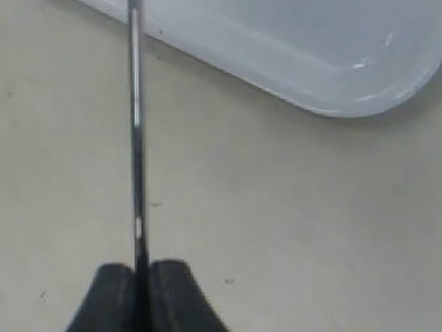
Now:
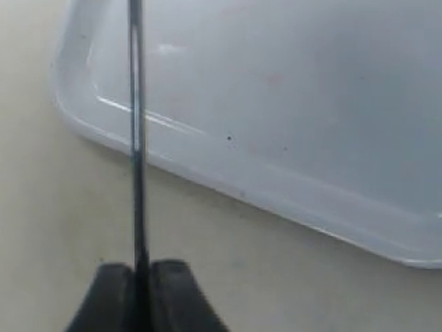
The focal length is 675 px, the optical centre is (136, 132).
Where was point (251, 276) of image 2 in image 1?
[163, 118]
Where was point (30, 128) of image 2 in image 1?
out of view
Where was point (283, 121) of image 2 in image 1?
out of view
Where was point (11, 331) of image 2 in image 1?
out of view
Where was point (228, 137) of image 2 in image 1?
out of view
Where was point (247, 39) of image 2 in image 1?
out of view
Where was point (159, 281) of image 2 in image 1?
on the gripper
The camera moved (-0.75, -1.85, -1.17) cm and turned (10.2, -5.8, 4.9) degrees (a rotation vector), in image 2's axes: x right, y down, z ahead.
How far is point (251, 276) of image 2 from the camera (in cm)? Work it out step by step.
In image 1: (163, 118)
Lens distortion: small
Corrected for the turn = (163, 118) rotated by (-10.2, 5.8, -4.9) degrees = (237, 234)
Parallax in y = 234 - 276 = -42 px
Pixels from centre = 234 - 132 = 102 px
Depth = (focal length * move down - pixels from centre * move ahead) / parallax = (675 * (-1.85) - 102 * (-1.17)) / (-42) = (-1248.75 - (-119.34)) / (-42) = -1129.41 / (-42) = 26.9 cm
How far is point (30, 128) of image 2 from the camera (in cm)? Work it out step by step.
In image 1: out of view, so can't triangulate
Depth ≈ 32.6 cm
